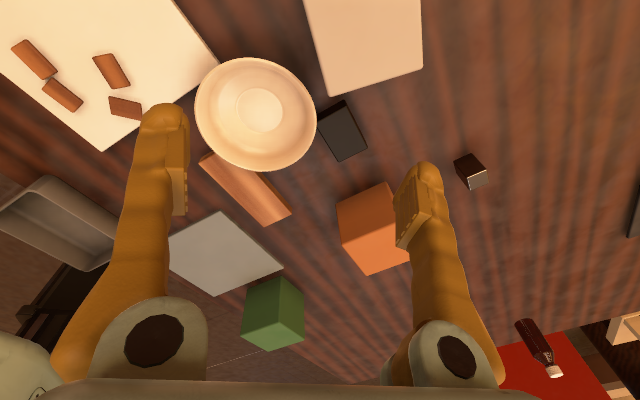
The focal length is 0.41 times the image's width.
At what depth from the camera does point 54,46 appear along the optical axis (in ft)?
0.82

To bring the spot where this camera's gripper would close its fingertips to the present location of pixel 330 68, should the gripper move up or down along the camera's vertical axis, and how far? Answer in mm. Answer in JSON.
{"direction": "up", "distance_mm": 85}

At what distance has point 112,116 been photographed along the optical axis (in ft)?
0.97

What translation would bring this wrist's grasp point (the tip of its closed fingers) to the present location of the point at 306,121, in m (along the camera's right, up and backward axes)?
(-0.007, 0.065, -0.165)

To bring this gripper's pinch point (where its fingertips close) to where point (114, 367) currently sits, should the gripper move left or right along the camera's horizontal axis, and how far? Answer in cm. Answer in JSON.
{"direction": "left", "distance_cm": 2.6}

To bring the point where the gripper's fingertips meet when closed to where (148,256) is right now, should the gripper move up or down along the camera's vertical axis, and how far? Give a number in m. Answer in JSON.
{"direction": "down", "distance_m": 0.032}

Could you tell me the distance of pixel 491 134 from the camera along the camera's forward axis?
347 mm

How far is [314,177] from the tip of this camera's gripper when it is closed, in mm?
238

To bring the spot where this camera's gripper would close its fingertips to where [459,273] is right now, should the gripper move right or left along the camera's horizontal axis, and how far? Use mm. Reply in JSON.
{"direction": "right", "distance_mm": 53}

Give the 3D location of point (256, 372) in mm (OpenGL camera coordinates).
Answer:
(-658, -1788, -2889)

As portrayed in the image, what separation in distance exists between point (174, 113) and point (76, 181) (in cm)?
35.5

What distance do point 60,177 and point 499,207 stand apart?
1.997 feet

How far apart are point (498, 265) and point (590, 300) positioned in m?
0.33

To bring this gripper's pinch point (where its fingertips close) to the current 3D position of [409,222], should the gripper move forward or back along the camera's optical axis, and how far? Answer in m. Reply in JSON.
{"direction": "back", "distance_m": 0.021}

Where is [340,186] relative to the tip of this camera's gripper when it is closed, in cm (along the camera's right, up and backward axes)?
(3.6, 0.0, -25.1)

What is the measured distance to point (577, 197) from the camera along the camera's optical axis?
0.43m

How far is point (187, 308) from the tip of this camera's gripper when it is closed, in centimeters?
9.0

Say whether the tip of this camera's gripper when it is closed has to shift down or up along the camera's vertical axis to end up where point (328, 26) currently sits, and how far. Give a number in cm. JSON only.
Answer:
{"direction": "up", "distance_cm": 10.6}

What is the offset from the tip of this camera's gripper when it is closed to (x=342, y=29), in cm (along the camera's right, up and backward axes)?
(2.4, 10.5, -6.9)

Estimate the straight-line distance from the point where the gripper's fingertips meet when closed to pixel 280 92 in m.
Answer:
0.18
